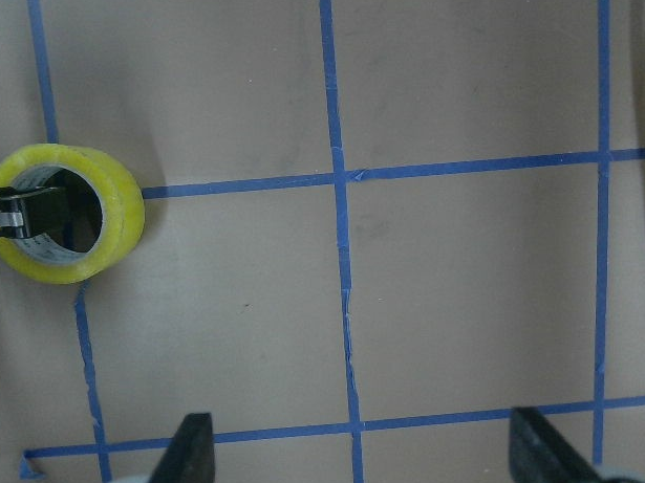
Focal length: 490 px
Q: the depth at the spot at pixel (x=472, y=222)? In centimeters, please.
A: It's 44.2 cm away.
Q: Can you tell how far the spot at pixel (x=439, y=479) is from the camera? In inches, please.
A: Looks like 19.0 in.
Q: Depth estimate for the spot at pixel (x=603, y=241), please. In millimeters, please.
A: Around 448 mm.
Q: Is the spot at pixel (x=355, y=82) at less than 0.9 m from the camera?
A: Yes
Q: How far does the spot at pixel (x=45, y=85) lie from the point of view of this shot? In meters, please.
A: About 0.413 m.
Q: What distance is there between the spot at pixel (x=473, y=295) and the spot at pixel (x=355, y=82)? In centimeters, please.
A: They're about 22.1 cm apart.
